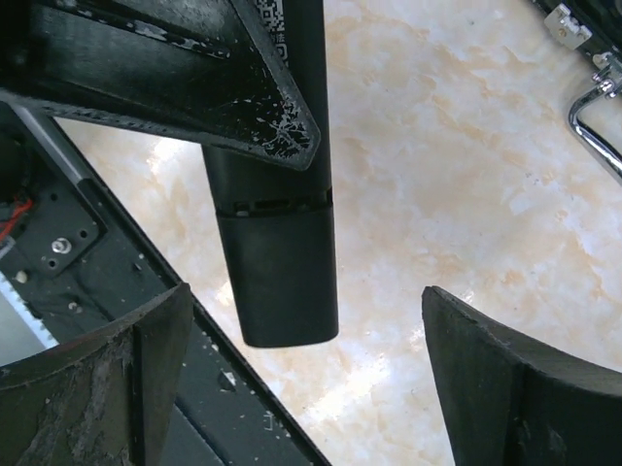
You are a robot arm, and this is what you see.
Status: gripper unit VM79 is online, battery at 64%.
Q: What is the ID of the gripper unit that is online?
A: The gripper unit's ID is VM79.
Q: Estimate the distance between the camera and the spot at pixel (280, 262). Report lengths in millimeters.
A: 147
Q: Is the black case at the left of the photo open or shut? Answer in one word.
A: Open
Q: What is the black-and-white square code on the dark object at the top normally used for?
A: It is normally scanned with a camera or reader to get the information stored in it.
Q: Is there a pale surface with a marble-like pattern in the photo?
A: Yes, there is.
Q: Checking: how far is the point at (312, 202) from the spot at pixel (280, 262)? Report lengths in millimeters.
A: 25
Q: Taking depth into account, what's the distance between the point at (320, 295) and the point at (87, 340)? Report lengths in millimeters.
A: 81
